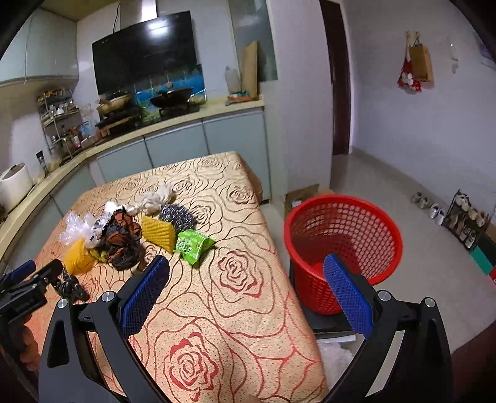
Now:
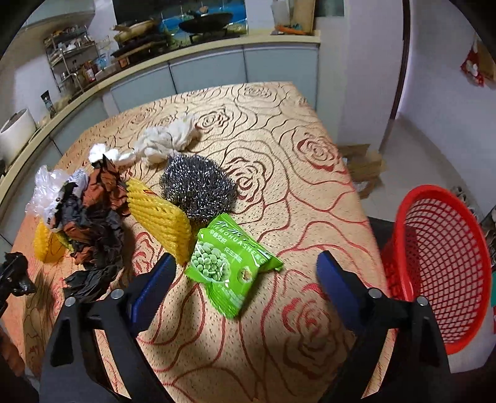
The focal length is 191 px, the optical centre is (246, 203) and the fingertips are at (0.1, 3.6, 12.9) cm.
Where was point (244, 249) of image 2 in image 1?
[197, 236]
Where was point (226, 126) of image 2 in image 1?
[190, 189]
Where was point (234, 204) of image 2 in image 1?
[195, 226]
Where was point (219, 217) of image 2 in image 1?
[187, 229]
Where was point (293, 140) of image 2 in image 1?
[227, 192]
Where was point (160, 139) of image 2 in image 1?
[154, 198]
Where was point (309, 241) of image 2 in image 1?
[231, 235]
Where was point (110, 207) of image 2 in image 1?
[130, 233]
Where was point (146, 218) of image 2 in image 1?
[152, 233]
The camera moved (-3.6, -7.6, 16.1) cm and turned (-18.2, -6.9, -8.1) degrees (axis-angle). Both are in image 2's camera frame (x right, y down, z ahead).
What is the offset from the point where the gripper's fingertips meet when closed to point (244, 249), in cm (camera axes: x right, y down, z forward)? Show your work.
Match in image 1: (197, 236)
Lens distortion: small
Without the rotation = (197, 236) rotated by (18.2, 6.9, 8.1) degrees = (221, 169)
Shift in y = 169 - 249 = -80 px
Pixels from centre = 169 - 203 = -34 px
Depth = (focal length * move down - pixels from centre * move ahead) / shift = (191 * (-7.6) - (-34) * 16.1) / (-80) = (-1451.6 - (-547.4)) / (-80) = -904.2 / (-80) = 11.3 cm
Right of the camera = (x - centre x) * depth / focal length = (244 - 246) * 11.3 / 191 = -0.1 cm
Down from the camera = (y - centre y) * depth / focal length = (249 - 203) * 11.3 / 191 = 2.7 cm
From the fingertips = (right, down, depth) - fingertips = (-0.1, 2.7, 11.3) - (0.1, 3.6, 12.9) = (-0.2, -0.9, -1.6) cm
Between the fingers? maybe
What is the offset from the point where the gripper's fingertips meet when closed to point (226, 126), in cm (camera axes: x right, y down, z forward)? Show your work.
Match in image 1: (190, 189)
Lens distortion: small
Without the rotation = (190, 189) rotated by (18.2, 6.9, 8.1) degrees = (218, 119)
Shift in x = 218 - 226 = -8 px, too small to triangulate
Estimated depth: about 25.5 cm
Right of the camera: about -2.8 cm
Down from the camera: about -10.9 cm
From the fingertips = (right, down, depth) - fingertips = (-2.8, -10.9, 25.5) - (0.1, 3.6, 12.9) = (-2.9, -14.5, 12.6) cm
Between the fingers? no
